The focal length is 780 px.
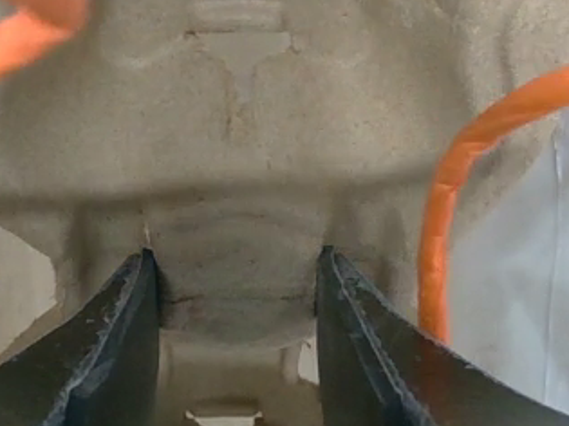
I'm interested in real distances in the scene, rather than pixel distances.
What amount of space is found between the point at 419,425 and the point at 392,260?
0.268 ft

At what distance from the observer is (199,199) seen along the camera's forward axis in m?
0.145

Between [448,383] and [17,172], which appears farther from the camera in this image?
[17,172]

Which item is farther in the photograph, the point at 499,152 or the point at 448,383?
the point at 499,152

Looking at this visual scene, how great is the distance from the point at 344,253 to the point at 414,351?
50 mm

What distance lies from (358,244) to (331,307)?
3.2 cm

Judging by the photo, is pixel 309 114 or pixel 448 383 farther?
pixel 309 114

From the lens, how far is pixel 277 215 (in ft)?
0.482

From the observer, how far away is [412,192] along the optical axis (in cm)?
14.7

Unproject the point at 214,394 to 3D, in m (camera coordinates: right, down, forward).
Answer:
(-0.014, 0.037, 0.160)

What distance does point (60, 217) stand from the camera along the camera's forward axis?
0.140 meters

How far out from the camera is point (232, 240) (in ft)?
0.481

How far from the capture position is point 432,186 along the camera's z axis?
14.5 cm

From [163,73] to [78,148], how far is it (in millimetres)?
22

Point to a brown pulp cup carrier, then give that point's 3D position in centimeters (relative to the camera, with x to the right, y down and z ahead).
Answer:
(244, 107), at (-0.8, -2.0, 14.7)

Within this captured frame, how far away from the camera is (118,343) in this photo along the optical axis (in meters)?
0.098

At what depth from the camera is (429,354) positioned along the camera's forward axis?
9.5cm

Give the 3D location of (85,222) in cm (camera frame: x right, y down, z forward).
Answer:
(-3.7, 0.2, 14.3)
